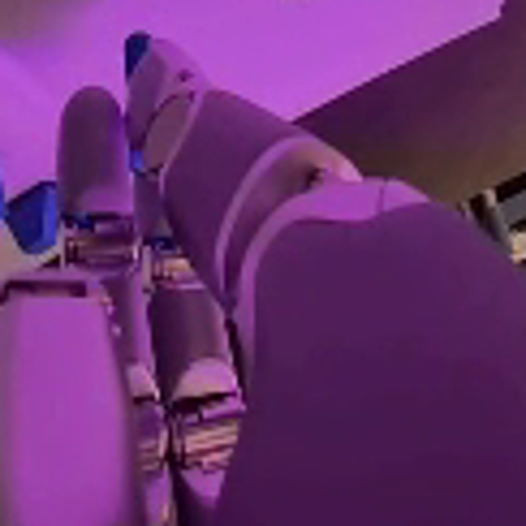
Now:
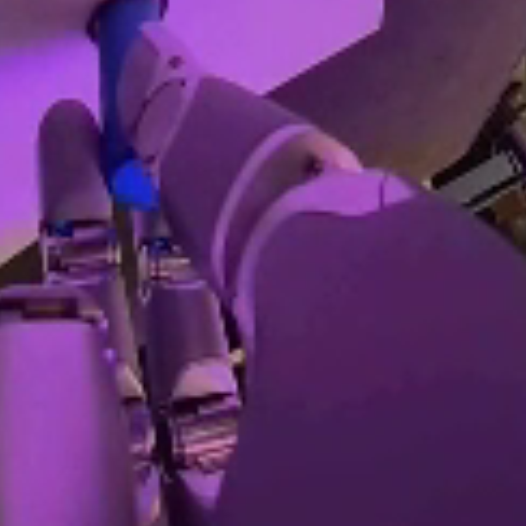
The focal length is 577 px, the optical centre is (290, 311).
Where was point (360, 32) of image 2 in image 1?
[481, 19]
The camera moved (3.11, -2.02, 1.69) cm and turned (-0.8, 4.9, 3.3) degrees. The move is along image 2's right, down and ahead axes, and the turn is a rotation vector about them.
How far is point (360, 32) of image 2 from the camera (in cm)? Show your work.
Same point in image 1: (481, 19)
Lens distortion: too large to triangulate
Depth by eye ≈ 23.1 cm
